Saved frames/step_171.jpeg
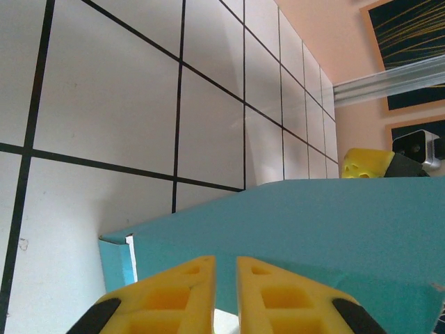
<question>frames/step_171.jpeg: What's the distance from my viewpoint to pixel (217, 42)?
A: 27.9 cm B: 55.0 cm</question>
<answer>A</answer>
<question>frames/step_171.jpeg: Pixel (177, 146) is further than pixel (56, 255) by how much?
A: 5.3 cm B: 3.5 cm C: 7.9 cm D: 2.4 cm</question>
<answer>C</answer>
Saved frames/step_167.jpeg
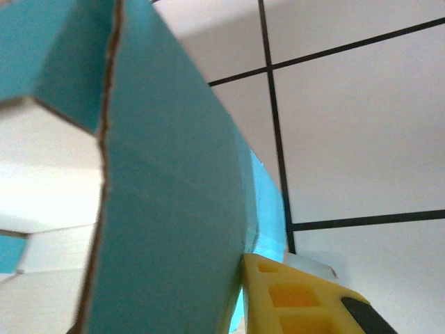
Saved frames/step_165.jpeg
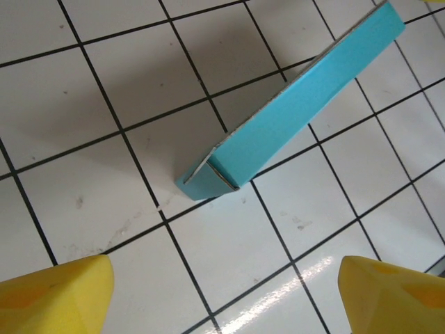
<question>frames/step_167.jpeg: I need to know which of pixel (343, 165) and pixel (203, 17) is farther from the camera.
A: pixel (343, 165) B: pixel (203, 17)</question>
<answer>B</answer>
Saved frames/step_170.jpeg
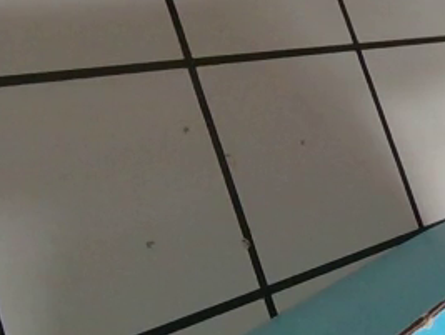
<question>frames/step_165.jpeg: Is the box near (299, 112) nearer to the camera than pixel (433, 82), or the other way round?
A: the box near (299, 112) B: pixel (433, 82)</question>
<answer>A</answer>
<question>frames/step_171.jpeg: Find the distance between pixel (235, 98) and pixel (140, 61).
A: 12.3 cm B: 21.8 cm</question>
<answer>A</answer>
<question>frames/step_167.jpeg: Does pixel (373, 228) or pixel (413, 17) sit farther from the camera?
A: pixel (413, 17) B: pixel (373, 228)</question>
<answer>A</answer>
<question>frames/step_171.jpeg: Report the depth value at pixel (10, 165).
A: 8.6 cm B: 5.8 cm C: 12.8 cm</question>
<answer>C</answer>
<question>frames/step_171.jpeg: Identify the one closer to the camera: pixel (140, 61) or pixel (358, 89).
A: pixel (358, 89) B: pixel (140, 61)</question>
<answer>B</answer>
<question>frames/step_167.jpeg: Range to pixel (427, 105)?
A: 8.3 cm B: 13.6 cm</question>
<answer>B</answer>
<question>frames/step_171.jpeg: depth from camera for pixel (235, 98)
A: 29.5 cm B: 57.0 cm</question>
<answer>A</answer>
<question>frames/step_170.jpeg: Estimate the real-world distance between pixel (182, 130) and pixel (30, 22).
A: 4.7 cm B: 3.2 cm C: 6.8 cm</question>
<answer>C</answer>
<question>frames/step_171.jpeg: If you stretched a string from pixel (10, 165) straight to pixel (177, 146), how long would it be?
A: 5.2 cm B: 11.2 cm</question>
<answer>B</answer>
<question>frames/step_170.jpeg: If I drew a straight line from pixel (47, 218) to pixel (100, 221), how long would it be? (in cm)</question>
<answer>1.8 cm.</answer>
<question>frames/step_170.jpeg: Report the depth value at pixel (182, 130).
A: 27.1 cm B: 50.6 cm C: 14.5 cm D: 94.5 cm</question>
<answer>A</answer>
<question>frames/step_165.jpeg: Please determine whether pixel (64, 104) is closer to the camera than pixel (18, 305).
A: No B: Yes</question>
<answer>A</answer>
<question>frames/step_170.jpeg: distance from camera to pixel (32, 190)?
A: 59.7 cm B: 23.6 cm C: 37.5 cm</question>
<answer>B</answer>
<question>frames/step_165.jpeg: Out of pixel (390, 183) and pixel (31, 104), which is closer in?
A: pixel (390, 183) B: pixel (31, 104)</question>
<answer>B</answer>
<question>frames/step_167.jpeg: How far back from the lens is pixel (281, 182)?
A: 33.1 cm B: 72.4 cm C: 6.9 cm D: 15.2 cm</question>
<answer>D</answer>
